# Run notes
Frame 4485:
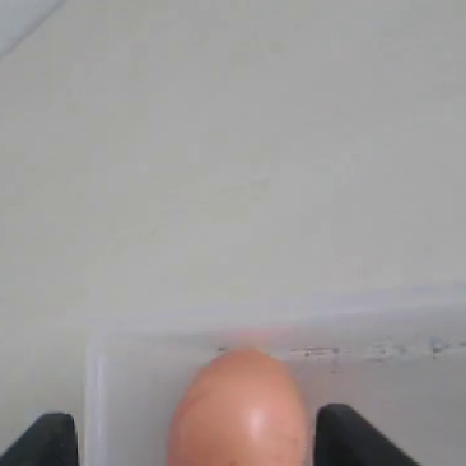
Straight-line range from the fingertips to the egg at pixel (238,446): 56 millimeters.
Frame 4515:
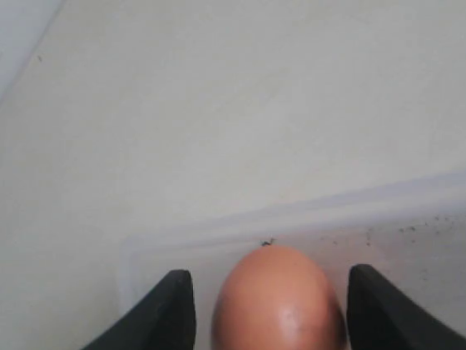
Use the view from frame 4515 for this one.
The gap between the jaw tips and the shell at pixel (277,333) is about 16 millimeters.
